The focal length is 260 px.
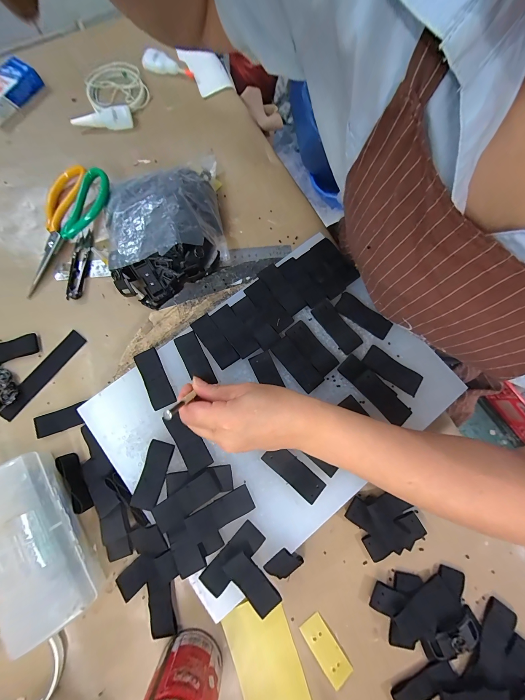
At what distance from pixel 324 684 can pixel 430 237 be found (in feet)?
1.432

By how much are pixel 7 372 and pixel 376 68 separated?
19.28 inches

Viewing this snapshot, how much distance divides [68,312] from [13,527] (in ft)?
0.797

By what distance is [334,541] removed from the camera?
0.967 ft

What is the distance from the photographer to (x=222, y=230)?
36.6 centimetres

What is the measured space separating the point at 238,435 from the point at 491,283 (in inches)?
8.48

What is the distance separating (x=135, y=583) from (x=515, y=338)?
429 millimetres

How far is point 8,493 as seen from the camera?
26.2 cm

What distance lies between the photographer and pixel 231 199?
38.6cm

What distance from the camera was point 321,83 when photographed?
0.226 m

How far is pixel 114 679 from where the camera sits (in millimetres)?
270

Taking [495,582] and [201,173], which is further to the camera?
[201,173]

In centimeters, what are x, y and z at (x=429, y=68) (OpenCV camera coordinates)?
(10.1, -17.1, 15.8)

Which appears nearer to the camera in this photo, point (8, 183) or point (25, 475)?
point (25, 475)

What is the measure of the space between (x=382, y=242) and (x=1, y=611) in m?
0.483

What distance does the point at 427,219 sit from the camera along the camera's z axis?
186 millimetres

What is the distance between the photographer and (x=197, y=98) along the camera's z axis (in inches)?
17.53

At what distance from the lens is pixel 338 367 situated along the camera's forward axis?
11.57 inches

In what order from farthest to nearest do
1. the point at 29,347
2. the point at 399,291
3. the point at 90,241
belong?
1. the point at 90,241
2. the point at 29,347
3. the point at 399,291

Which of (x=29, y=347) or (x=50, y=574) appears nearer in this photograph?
(x=50, y=574)

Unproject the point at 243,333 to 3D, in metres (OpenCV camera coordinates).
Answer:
(-0.022, -0.019, 0.300)

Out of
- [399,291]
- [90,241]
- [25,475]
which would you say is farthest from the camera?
[90,241]

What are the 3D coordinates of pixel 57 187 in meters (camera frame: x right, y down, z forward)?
(-0.299, -0.238, 0.380)
